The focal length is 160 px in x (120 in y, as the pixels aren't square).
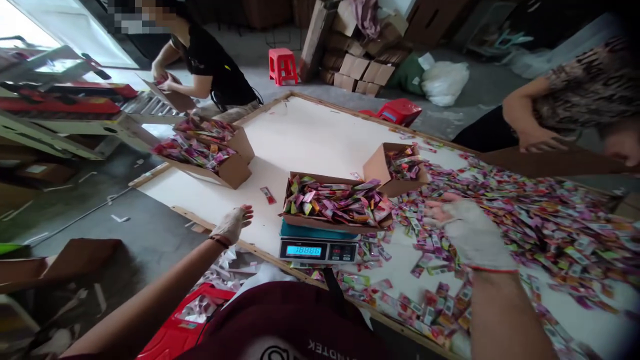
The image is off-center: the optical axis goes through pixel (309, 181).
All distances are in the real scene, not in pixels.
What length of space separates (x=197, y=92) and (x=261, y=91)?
1547 mm

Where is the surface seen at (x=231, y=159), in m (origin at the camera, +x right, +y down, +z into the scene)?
(-0.283, -0.105, 0.568)

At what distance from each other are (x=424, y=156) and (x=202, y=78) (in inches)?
52.89

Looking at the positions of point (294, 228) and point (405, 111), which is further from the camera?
point (405, 111)

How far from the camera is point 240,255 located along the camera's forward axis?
1140 mm

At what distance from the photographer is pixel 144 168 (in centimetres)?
153.2

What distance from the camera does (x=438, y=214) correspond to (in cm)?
27.1

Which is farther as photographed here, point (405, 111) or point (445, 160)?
point (405, 111)

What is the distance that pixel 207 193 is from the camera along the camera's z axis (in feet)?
2.215

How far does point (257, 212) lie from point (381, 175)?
1.760 feet

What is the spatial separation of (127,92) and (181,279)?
63.85 inches

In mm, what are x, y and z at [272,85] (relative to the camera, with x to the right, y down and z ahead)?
(-540, -1828, 2256)

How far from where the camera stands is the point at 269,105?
105.1 centimetres

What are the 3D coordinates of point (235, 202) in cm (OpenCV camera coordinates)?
(-31.3, 12.0, 65.9)

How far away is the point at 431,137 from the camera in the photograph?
102.9 cm

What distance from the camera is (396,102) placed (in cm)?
144.9

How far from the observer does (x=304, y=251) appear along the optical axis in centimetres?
54.0

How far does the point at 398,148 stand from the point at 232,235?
737 millimetres

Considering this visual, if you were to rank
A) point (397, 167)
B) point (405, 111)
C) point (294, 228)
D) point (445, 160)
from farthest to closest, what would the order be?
point (405, 111) > point (445, 160) > point (397, 167) > point (294, 228)

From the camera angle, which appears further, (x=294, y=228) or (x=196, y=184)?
(x=196, y=184)

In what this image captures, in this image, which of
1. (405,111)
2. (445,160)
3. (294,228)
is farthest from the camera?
(405,111)

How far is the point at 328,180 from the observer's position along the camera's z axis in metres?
0.398

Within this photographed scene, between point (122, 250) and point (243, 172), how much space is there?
4.918 ft
